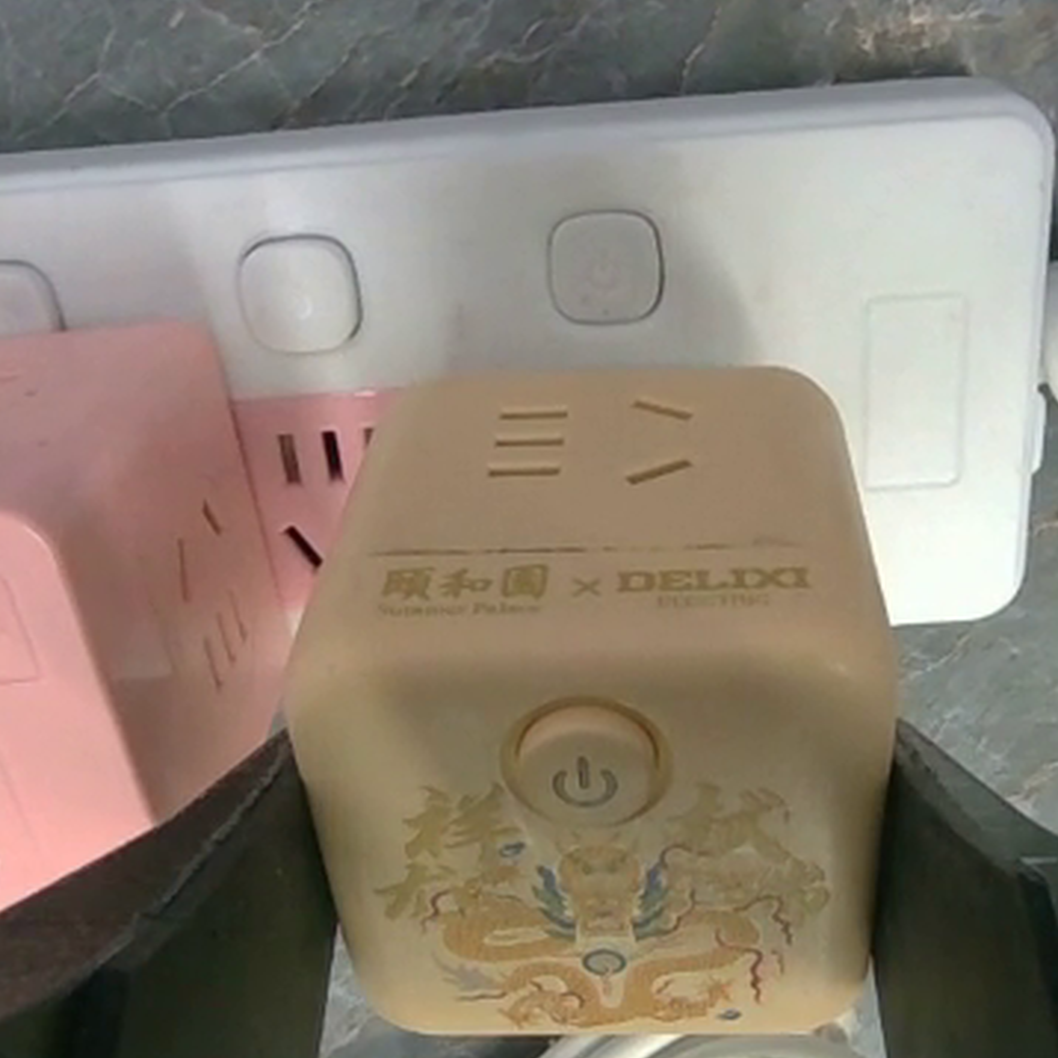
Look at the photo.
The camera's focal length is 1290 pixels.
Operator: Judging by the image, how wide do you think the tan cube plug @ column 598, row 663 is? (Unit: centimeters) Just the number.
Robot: 5.6
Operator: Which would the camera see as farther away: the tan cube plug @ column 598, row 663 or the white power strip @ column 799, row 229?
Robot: white power strip
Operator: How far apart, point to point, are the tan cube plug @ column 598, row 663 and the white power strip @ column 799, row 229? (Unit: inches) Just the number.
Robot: 3.3
